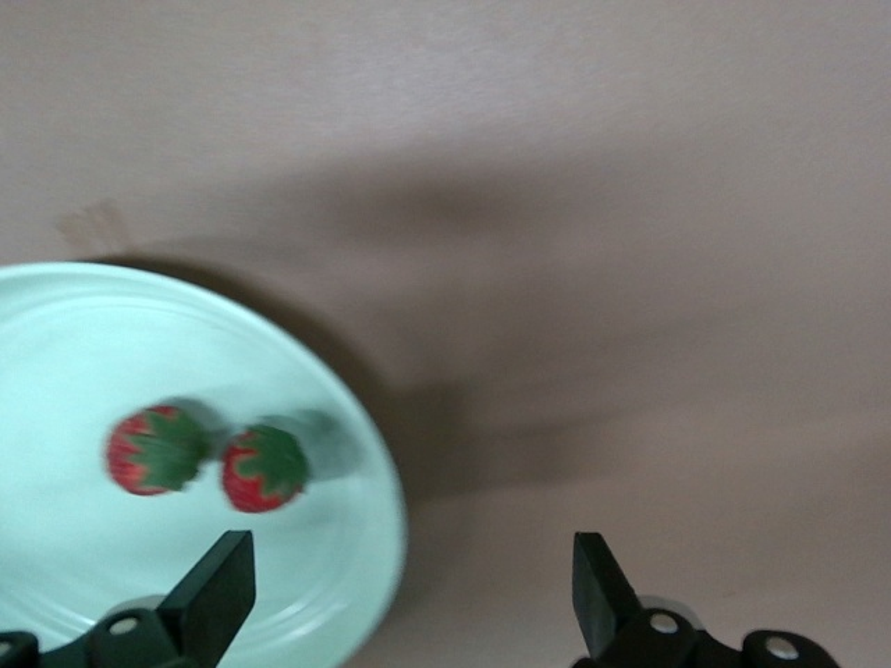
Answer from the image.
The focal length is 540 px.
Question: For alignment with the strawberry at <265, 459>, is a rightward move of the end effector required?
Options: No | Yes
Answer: No

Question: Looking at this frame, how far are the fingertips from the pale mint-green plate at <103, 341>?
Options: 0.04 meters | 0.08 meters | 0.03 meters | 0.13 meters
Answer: 0.13 meters

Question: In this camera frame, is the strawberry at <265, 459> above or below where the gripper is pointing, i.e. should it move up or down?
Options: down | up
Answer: up

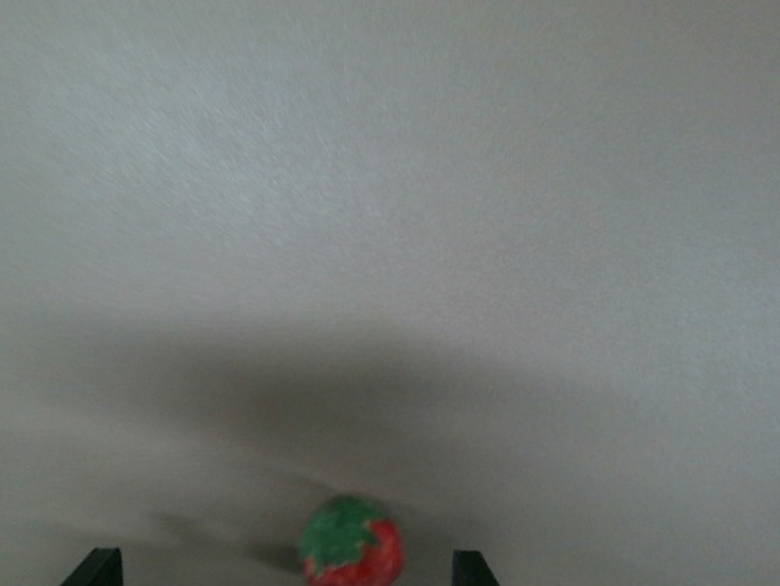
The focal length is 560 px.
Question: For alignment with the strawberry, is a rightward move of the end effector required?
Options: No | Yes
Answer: Yes

